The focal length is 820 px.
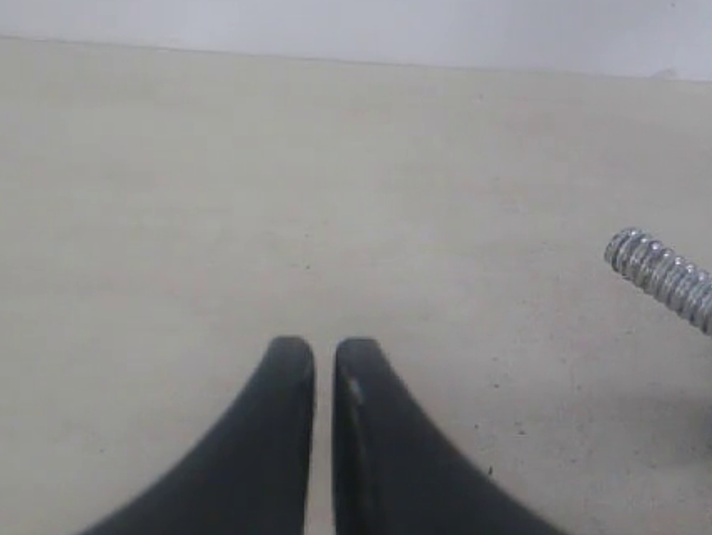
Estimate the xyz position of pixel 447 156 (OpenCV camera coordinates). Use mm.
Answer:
(63, -77, 567)

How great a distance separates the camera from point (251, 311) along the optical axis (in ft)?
1.372

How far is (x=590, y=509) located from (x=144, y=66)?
471mm

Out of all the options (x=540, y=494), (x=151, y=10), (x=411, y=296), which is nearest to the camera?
(x=540, y=494)

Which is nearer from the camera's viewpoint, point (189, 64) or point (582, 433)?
point (582, 433)

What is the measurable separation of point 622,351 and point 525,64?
34.2 cm

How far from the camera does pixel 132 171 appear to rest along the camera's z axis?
51.3 centimetres

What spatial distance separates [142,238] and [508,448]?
22.8 cm

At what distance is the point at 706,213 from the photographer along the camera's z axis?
53.8 centimetres

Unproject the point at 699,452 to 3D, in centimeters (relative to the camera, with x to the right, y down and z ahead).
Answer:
(15.0, 8.0, 37.5)

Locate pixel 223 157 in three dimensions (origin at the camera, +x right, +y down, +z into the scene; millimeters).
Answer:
(-88, -72, 536)

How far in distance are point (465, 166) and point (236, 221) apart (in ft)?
0.558

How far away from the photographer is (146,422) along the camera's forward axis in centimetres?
35.6

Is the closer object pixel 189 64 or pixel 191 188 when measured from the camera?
pixel 191 188

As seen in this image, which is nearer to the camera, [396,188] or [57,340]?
[57,340]

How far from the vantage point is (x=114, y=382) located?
0.372 m

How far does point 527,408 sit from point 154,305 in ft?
0.616

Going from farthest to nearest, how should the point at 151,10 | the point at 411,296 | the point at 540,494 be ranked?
1. the point at 151,10
2. the point at 411,296
3. the point at 540,494

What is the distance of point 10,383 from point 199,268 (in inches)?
4.48

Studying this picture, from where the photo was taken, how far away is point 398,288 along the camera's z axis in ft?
1.462

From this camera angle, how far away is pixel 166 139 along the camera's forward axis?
54.9 cm

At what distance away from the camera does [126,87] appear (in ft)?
1.983

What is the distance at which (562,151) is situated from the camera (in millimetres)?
589
